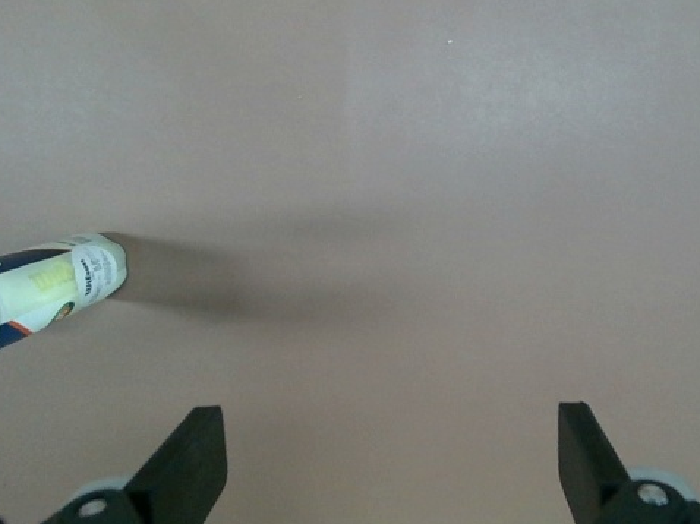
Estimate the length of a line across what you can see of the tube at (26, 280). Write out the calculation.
Real size ≈ 6.8 cm
Edges: (12, 253), (49, 325)
Apparent size = sqrt((49 - 12)^2 + (325 - 253)^2) = 81 px
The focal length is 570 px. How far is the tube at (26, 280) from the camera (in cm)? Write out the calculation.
Distance from the camera = focal length * real size / apparent size = 570 * 6.8 / 81 = 47.9 cm
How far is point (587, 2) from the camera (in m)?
0.60
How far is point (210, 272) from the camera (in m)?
0.62
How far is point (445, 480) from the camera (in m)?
0.66
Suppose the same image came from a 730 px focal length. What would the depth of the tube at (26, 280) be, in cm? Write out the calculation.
Distance from the camera = focal length * real size / apparent size = 730 * 6.8 / 81 = 61.3 cm
